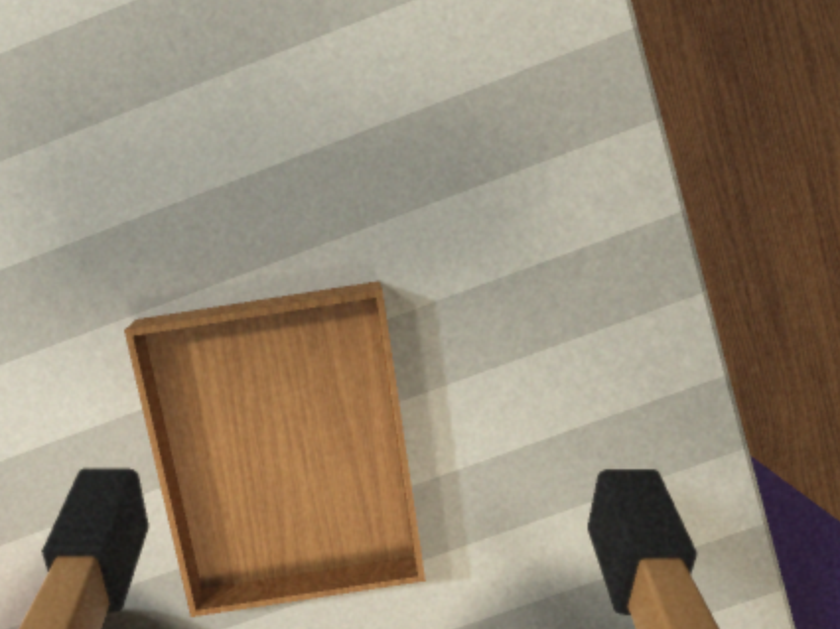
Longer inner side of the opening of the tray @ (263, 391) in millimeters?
79
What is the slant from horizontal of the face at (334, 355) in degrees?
0
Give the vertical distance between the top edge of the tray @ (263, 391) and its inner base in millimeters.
11
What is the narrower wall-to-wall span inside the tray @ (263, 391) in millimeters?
62
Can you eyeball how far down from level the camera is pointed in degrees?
76
